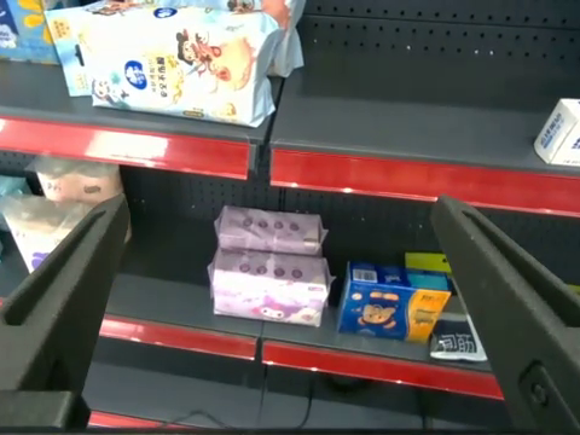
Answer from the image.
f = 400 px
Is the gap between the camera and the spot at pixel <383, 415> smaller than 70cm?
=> No
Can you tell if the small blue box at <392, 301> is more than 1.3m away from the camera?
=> No
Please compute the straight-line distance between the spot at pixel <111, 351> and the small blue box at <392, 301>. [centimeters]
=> Approx. 75.7cm
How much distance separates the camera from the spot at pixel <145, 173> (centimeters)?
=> Approx. 83.4cm
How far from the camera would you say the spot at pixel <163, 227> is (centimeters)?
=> Approx. 87.4cm
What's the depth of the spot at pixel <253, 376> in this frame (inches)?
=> Approx. 39.1in
